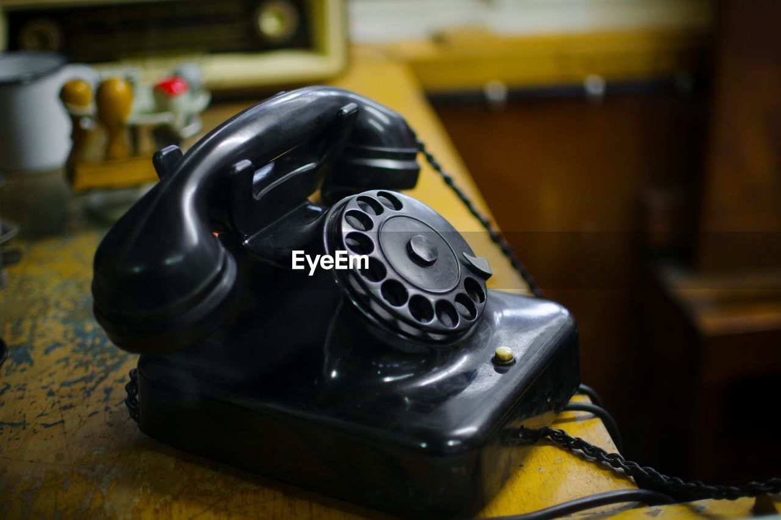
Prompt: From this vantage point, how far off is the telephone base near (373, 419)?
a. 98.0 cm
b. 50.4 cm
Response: b.

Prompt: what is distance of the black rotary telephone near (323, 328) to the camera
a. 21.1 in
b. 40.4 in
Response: a.

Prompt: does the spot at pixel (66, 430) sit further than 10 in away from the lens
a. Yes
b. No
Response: a.

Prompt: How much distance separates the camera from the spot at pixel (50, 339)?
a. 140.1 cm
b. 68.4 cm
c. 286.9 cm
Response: b.

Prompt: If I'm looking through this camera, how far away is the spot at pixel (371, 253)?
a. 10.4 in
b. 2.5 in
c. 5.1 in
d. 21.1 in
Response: d.

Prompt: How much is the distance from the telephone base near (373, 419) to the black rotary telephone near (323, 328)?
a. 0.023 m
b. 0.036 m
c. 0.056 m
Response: c.

